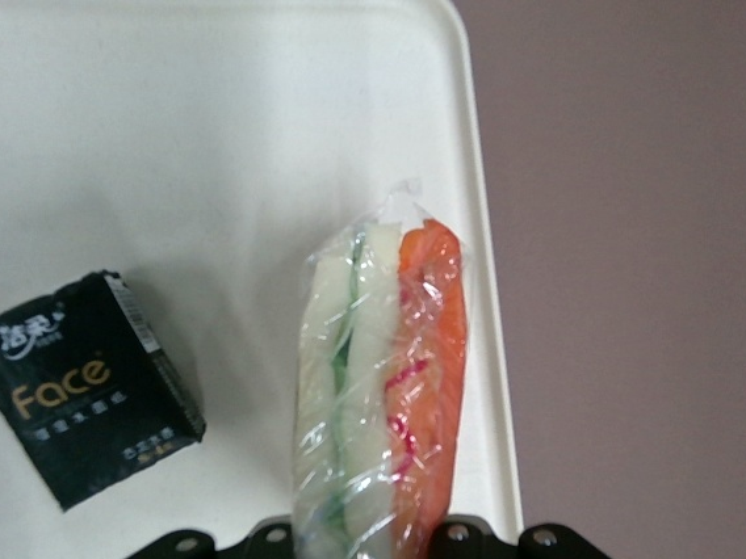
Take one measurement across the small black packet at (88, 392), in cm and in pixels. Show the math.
Real size: about 7.0 cm
Edge pixels: (35, 298), (134, 473)
Size in pixels = sqrt((134 - 35)^2 + (473 - 298)^2) = 201 px
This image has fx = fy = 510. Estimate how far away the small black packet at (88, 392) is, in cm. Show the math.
Distance from the camera = focal length * real size / size in pixels = 510 * 7.0 / 201 = 17.8 cm
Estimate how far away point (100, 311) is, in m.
0.18
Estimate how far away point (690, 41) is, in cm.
27.0
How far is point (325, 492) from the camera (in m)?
0.11
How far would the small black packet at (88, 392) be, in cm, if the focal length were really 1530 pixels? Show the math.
Distance from the camera = focal length * real size / size in pixels = 1530 * 7.0 / 201 = 53.3 cm
